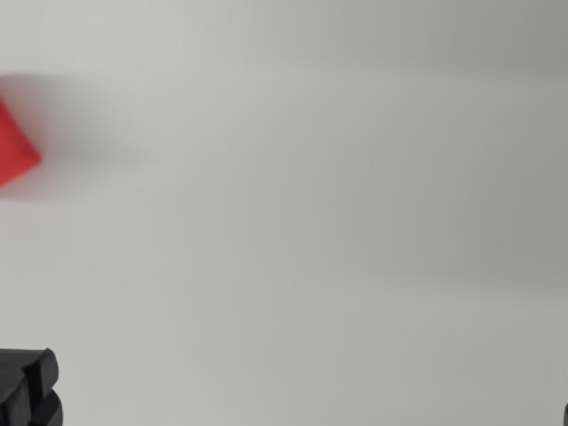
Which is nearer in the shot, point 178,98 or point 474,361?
point 178,98

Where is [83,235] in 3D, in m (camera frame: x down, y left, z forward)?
(0.013, 0.121, 0.398)

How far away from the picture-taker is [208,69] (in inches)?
14.10

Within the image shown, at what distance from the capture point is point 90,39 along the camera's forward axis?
359 mm

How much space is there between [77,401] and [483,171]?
300 mm

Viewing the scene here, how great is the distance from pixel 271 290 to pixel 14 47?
0.201 metres

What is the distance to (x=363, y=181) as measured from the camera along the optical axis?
372 millimetres

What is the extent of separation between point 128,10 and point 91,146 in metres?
0.080

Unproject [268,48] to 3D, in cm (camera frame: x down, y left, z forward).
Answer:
(-9.0, 0.9, 35.1)

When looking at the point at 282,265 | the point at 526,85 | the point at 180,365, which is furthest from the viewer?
the point at 180,365

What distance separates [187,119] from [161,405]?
19.3 centimetres

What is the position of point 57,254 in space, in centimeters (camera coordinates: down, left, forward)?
(2.5, 13.7, 40.4)

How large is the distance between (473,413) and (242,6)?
29.2 centimetres

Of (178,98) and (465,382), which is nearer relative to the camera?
(178,98)

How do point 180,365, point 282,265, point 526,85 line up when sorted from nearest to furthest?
point 526,85 → point 282,265 → point 180,365

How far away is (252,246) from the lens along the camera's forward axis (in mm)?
391

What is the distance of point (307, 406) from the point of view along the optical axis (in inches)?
16.77

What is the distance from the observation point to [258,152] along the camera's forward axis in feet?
1.219

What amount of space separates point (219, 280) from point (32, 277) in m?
0.116

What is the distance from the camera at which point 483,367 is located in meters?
0.406

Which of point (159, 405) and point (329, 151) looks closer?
point (329, 151)

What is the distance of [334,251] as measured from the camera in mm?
388

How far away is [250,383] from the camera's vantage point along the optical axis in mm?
423
